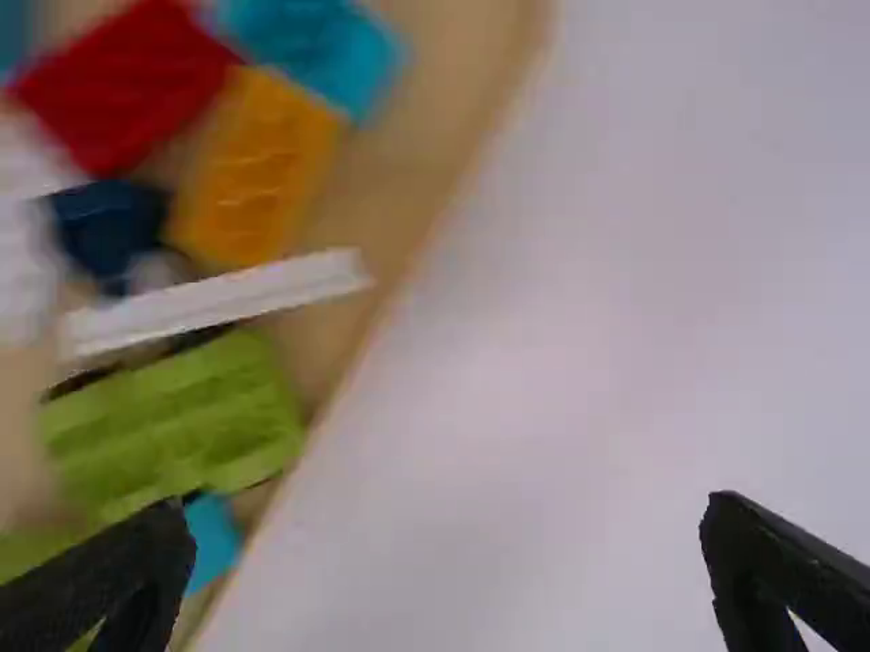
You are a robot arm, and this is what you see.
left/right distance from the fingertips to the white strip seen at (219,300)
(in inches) left 3.0 inches
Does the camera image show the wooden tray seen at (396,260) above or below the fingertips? above
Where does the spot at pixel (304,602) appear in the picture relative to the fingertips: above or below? below
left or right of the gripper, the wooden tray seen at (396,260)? left
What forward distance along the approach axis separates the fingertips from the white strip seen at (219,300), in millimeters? 91 millimeters
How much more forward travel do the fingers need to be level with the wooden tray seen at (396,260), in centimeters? 13.0 centimeters
